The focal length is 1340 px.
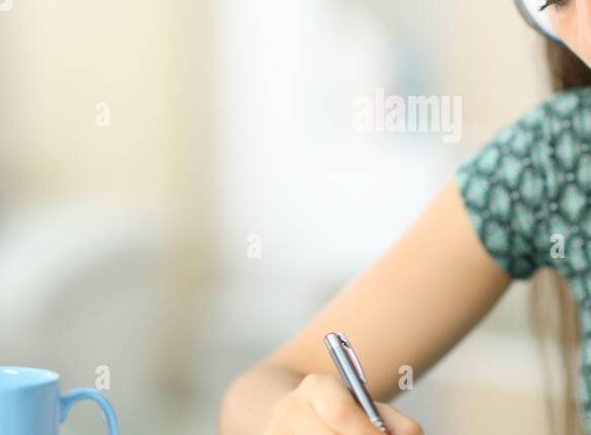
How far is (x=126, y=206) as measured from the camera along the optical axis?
4.01 metres

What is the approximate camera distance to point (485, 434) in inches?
117

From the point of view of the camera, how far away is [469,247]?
1236mm

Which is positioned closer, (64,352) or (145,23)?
(64,352)

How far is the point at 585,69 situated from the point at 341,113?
85.2 inches

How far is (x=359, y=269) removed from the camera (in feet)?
11.7

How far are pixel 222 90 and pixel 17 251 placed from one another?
1107 mm

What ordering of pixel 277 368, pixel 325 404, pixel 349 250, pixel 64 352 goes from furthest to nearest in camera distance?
1. pixel 349 250
2. pixel 64 352
3. pixel 277 368
4. pixel 325 404

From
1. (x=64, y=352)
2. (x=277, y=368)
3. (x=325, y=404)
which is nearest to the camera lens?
(x=325, y=404)

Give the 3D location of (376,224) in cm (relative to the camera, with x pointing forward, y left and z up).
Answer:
(360, -22, -2)

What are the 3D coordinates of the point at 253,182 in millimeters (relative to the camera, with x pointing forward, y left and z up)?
(4016, 126, 105)

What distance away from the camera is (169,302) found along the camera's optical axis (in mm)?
4071

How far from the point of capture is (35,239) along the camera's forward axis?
10.4 feet

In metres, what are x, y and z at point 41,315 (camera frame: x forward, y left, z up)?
(3.07, 0.57, -0.22)

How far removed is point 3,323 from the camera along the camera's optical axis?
3.04 metres

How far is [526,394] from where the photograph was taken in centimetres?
286

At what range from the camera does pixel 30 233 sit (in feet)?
10.5

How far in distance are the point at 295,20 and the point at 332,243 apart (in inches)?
25.7

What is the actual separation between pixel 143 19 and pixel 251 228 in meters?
0.69

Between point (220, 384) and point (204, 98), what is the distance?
85cm

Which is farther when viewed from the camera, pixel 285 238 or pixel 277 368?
pixel 285 238

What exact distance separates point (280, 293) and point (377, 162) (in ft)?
2.09

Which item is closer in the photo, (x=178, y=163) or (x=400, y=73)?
(x=400, y=73)
